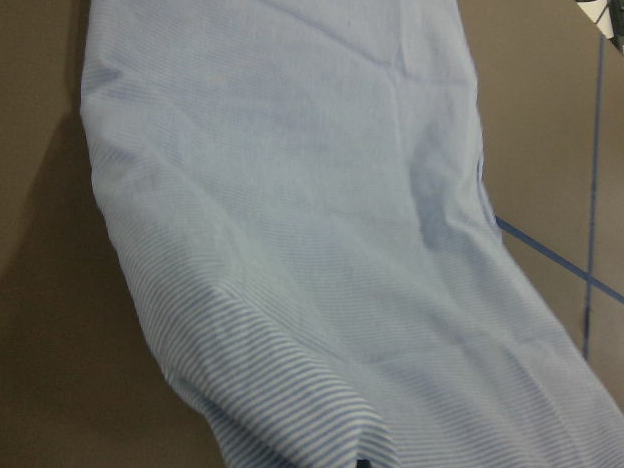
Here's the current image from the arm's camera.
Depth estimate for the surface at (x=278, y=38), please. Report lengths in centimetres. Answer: 34.7 centimetres
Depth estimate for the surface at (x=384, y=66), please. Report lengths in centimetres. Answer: 40.9 centimetres
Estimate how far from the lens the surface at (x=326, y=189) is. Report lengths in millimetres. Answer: 349 millimetres
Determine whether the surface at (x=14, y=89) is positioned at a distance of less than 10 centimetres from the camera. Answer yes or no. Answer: no
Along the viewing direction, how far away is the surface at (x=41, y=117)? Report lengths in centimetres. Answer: 25.9 centimetres
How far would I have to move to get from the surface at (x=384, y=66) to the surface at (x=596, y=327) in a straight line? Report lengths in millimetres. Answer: 417 millimetres
